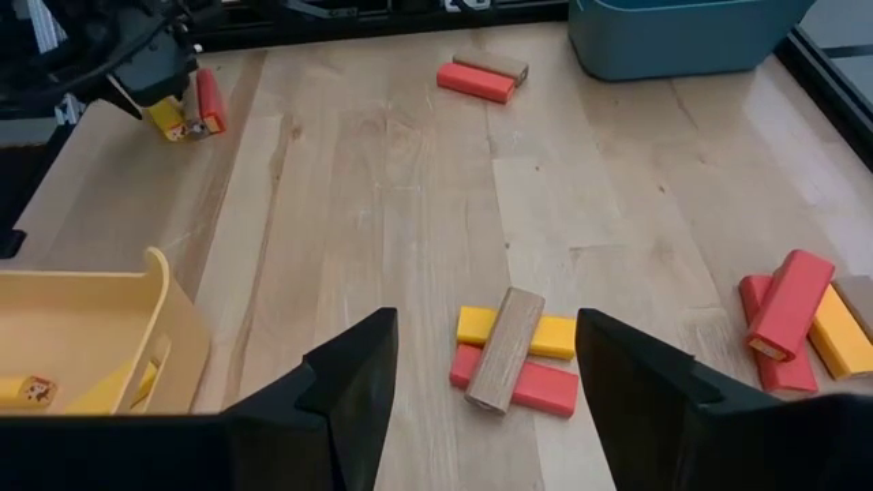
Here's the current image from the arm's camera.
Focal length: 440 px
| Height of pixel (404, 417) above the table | 0.000 m |
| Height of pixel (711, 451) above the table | 0.217 m |
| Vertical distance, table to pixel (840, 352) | 0.015 m |
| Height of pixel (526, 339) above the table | 0.027 m |
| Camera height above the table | 0.281 m |
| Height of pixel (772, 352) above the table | 0.020 m |
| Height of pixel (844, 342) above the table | 0.016 m |
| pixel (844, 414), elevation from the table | 0.238 m |
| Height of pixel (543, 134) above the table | 0.000 m |
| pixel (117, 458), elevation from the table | 0.243 m |
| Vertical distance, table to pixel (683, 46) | 0.039 m |
